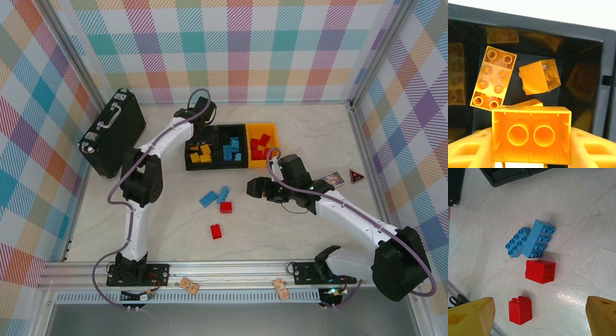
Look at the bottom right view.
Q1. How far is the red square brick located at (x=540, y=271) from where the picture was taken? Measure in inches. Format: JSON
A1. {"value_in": 8.4}

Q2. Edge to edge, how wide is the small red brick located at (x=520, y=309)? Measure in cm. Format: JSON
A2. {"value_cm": 4.4}

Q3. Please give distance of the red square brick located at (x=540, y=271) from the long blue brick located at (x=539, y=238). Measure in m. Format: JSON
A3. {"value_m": 0.052}

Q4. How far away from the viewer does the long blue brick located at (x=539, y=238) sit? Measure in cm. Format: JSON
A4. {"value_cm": 21.9}

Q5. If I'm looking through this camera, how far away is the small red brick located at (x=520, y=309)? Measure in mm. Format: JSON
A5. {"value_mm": 251}

